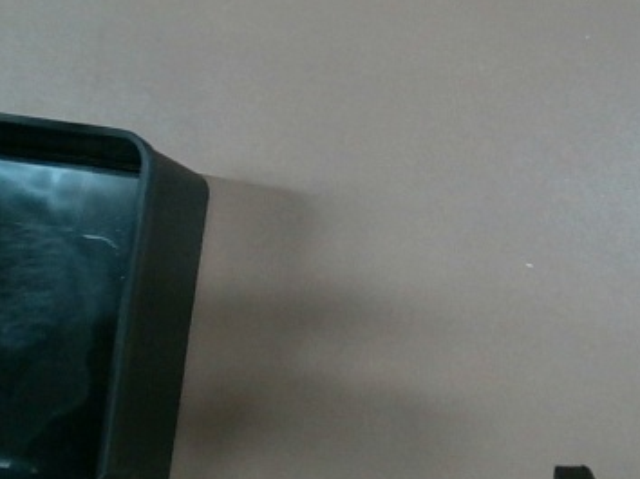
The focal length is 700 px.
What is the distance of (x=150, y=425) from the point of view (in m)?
0.36

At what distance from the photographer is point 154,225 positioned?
1.080 ft

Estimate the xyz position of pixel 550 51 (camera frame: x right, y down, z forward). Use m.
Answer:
(0.126, -0.103, 0.371)

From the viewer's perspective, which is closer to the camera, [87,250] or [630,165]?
[630,165]

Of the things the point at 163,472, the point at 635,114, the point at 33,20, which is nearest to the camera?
the point at 635,114

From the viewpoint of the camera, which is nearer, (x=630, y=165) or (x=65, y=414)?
(x=630, y=165)

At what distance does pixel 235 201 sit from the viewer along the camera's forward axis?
404mm

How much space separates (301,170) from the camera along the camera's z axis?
397mm

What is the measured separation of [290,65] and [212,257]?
4.62 inches

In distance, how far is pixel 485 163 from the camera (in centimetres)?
37.7

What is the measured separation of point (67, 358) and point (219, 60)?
19.3cm

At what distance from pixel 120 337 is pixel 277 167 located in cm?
13.7

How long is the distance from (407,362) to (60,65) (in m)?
0.27

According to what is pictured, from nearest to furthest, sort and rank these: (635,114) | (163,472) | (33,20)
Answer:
1. (635,114)
2. (163,472)
3. (33,20)

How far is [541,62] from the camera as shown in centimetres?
37.2

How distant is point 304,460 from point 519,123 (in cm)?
22.1

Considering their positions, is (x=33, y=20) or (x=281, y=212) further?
(x=33, y=20)

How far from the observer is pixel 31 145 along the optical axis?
1.259ft

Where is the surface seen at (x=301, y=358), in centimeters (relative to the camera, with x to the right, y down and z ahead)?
(-1.0, 6.6, 39.6)

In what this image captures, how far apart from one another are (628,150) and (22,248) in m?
0.35

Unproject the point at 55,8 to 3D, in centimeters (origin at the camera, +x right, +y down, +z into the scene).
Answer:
(-15.6, -13.7, 42.8)

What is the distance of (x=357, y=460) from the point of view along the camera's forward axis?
15.33 inches

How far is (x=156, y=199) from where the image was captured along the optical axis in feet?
1.07
